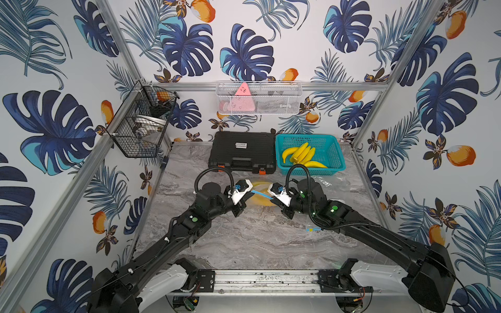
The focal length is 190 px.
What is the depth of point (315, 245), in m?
0.850
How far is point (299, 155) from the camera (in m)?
1.132
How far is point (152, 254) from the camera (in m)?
0.471
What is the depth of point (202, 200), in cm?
56.8
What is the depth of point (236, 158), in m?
1.053
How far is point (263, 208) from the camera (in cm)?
96.4
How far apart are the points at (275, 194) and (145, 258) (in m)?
0.407
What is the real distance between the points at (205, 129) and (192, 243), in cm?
80.9
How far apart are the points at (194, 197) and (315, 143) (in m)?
0.755
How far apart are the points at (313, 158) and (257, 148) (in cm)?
33.8
